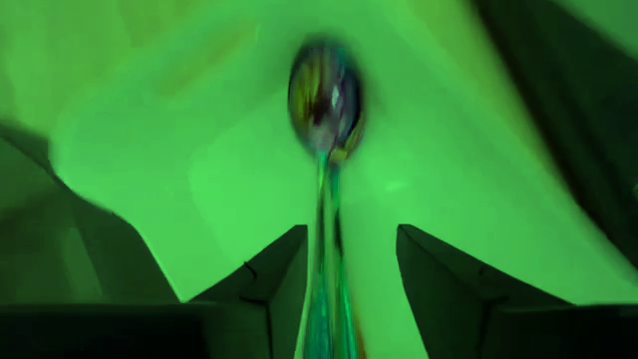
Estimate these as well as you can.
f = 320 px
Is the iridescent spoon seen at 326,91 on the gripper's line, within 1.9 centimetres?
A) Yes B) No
B
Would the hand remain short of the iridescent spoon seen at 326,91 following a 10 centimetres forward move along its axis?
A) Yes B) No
B
